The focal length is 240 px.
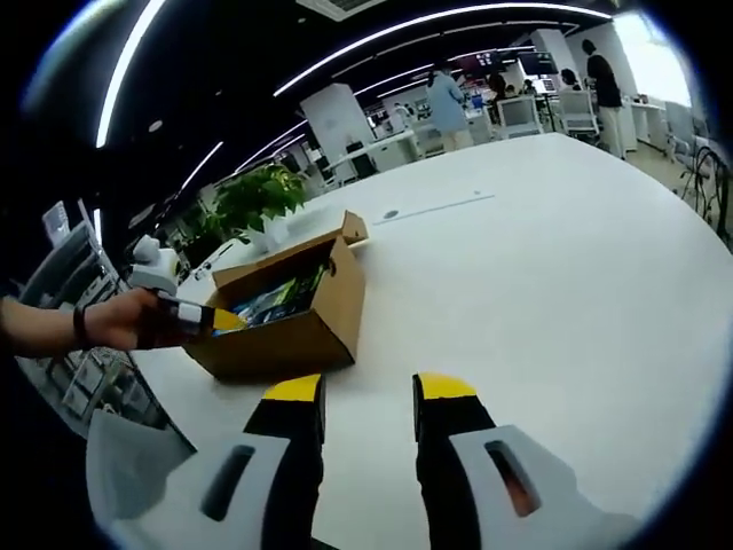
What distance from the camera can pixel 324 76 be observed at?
3834 millimetres

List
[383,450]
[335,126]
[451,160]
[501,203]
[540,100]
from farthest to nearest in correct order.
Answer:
1. [335,126]
2. [540,100]
3. [451,160]
4. [501,203]
5. [383,450]

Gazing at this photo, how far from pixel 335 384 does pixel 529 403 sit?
19.5 centimetres

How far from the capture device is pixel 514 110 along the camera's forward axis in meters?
1.657

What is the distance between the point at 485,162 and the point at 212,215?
90.2 centimetres

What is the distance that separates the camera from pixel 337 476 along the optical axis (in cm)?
15.0

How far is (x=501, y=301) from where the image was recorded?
233mm

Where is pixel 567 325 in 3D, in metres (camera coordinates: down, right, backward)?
(0.053, 0.191, -0.167)

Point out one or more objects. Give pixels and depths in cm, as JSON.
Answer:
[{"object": "bare white round table", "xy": [551, 264], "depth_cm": 23.3}]

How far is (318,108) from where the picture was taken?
4656mm

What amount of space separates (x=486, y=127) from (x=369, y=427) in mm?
3098

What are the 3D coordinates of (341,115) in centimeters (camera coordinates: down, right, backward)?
(-357.6, -58.4, -471.6)

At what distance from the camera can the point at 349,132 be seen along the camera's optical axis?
489.7cm

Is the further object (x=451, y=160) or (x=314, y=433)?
(x=451, y=160)

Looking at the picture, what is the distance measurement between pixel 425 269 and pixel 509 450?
0.303m

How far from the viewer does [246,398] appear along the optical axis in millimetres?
268

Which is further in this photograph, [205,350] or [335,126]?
[335,126]

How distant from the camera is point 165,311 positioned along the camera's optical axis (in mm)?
223
